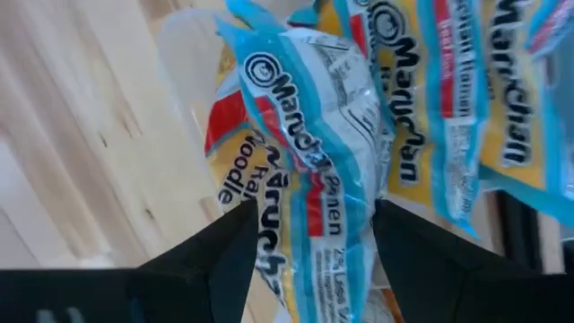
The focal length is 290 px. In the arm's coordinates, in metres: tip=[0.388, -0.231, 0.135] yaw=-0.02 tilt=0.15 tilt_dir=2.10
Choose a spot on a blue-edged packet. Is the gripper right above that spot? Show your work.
Blue-edged packet: pixel (309, 152)
Spot straight below the gripper: (320, 212)
Gap right in the picture ~ -0.004 m
Gap up in the picture ~ 0.023 m
Picture right, in the arm's axes = (cos(yaw), sin(yaw)) = (cos(-0.02), sin(-0.02)) = (1.000, -0.020)
Picture up, in the arm's axes = (-sin(yaw), cos(yaw)) = (0.020, 1.000)
Move = gap right * picture right + gap up * picture up = -0.004 * (1.000, -0.020) + 0.023 * (0.020, 1.000) = (-0.004, 0.023) m
Goal = tip + move = (0.388, -0.231) + (-0.004, 0.023) = (0.384, -0.208) m
Length of the move = sqrt((-0.004)**2 + 0.023**2) = 0.023 m
Lined up (within 0.02 m)? 0.023 >= 0.02, so no
